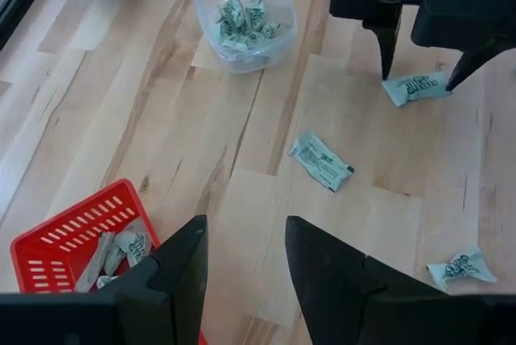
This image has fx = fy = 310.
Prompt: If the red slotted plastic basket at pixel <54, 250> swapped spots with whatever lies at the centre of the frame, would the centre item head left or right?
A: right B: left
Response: B

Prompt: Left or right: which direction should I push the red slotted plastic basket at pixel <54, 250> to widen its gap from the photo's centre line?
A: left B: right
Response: A

